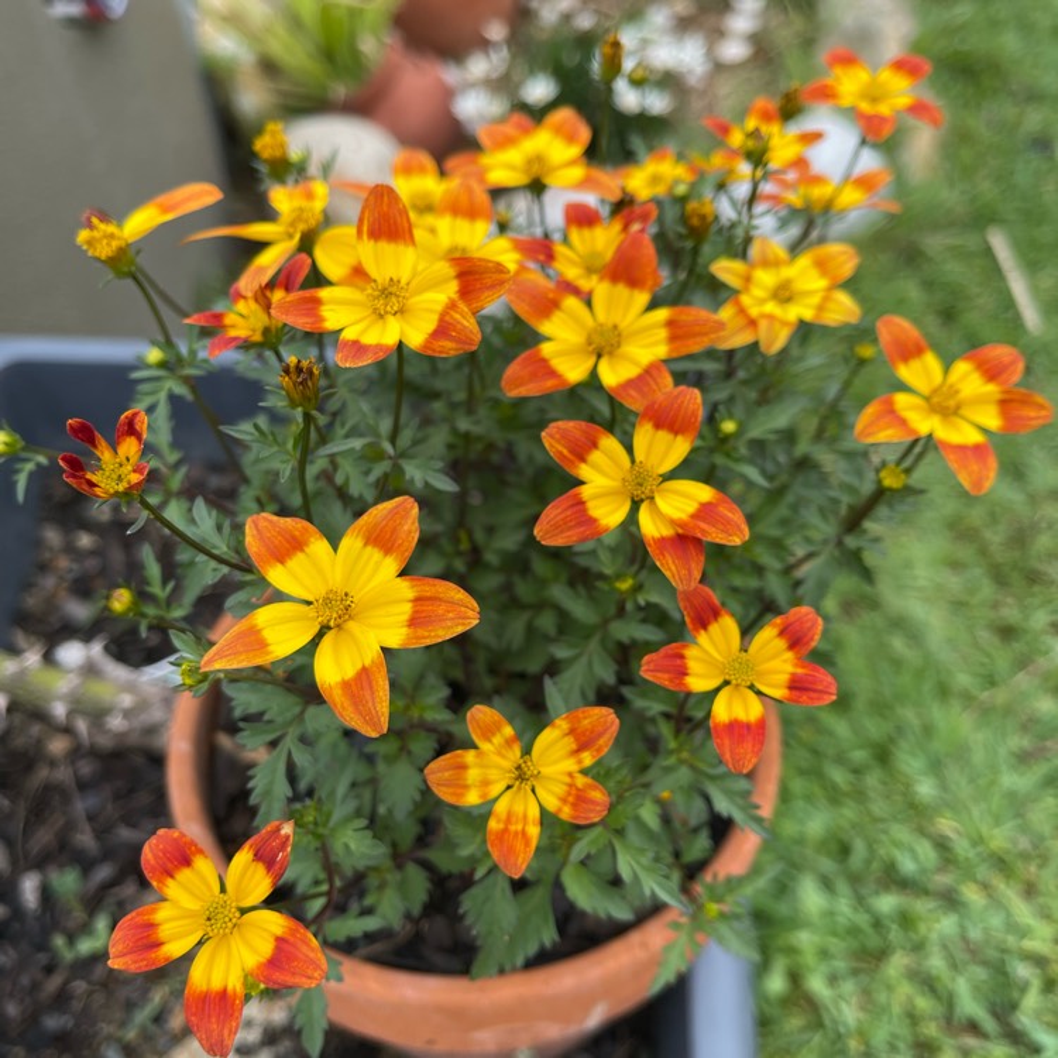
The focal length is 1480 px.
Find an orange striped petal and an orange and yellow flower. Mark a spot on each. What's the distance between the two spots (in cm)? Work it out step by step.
Orange striped petal: pixel (416, 611), depth ≈ 23.7 cm
Orange and yellow flower: pixel (344, 607), depth ≈ 24.0 cm
Offset across the image ≈ 1.2 cm
Depth offset = 24.0 - 23.7 = 0.3 cm
Total distance = √(offset across the image² + depth offset²) = √(1.2² + 0.3²) = 1.2 cm
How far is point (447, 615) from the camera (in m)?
0.23
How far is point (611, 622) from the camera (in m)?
0.30
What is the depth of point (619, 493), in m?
0.26
